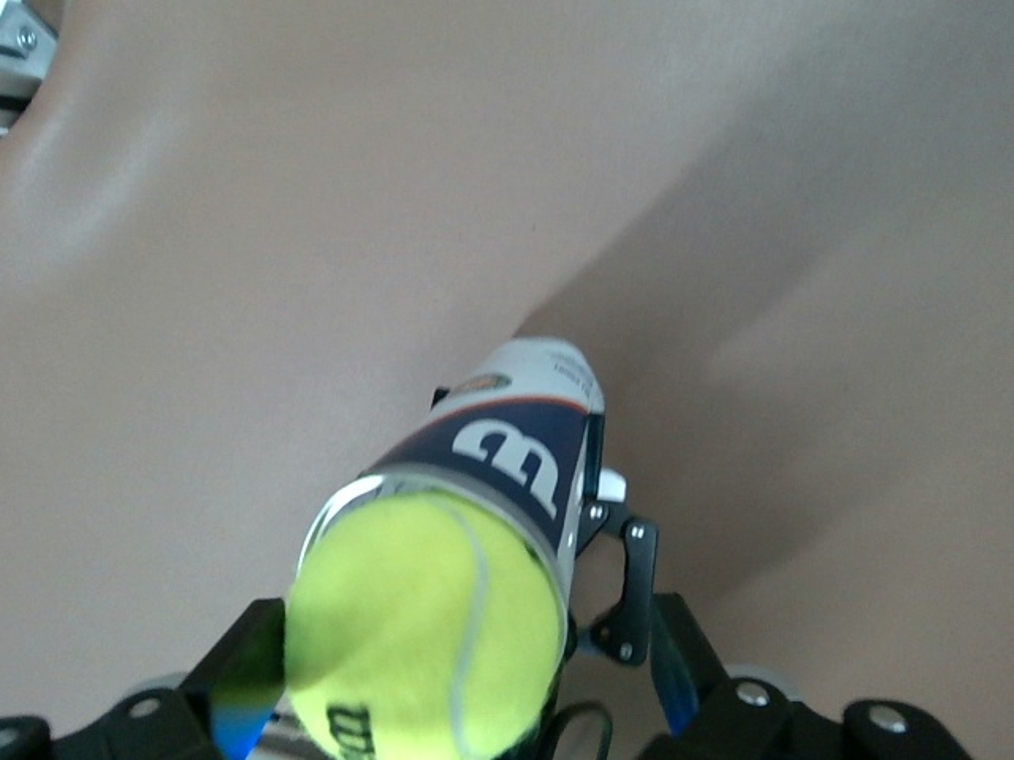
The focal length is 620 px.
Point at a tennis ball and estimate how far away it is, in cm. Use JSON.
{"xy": [423, 624], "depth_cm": 12.3}
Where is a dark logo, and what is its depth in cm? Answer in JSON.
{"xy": [346, 721], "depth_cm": 12.3}
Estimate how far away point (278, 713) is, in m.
0.369
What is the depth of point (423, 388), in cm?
37.2
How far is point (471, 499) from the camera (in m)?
0.133
